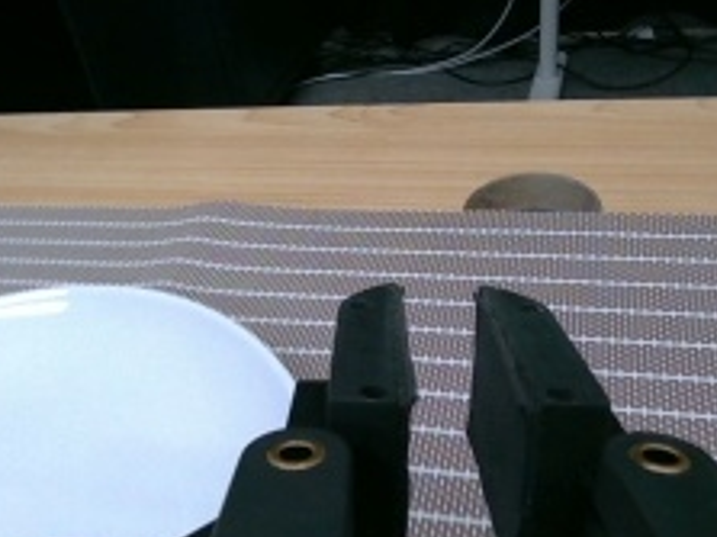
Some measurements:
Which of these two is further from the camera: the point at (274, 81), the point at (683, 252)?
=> The point at (274, 81)
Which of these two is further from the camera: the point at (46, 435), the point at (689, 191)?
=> The point at (689, 191)
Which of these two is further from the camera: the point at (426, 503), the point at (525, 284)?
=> The point at (525, 284)
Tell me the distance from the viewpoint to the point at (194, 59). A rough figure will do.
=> 142 cm
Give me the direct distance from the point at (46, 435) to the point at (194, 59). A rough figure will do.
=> 132 cm
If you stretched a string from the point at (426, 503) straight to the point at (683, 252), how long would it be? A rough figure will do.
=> 12 cm
